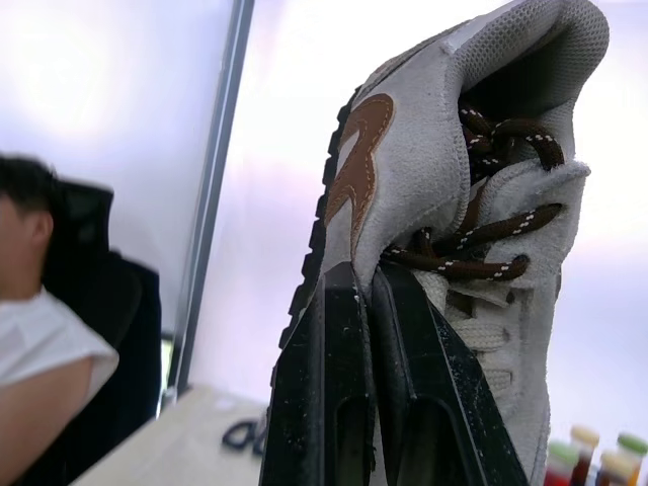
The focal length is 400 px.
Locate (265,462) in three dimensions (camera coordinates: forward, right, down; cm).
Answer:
(5.4, -0.8, 3.0)

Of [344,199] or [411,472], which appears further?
[344,199]

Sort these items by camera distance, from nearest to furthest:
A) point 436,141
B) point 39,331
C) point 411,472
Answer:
point 411,472
point 436,141
point 39,331

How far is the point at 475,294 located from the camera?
95 millimetres

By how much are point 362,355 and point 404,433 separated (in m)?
0.013

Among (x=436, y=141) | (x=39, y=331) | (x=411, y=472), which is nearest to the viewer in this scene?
(x=411, y=472)

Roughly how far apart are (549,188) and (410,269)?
37 mm

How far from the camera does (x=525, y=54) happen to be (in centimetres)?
9.6

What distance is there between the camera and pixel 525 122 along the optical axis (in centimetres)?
9.8

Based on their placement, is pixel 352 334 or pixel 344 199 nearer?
pixel 352 334

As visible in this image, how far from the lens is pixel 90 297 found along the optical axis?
0.759m

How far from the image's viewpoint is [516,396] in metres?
0.103

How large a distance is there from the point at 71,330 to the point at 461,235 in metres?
0.739

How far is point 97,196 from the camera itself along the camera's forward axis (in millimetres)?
797

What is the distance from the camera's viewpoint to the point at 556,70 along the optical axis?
0.099m

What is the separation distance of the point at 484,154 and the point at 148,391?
878 mm

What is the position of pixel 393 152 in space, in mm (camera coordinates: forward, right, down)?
(95, 16, -21)

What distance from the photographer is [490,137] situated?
0.101m

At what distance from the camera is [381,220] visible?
9.1 cm

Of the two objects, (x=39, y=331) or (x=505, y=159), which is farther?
(x=39, y=331)

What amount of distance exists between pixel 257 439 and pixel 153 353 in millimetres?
341

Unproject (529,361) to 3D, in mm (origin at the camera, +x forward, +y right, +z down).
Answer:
(105, 54, 32)
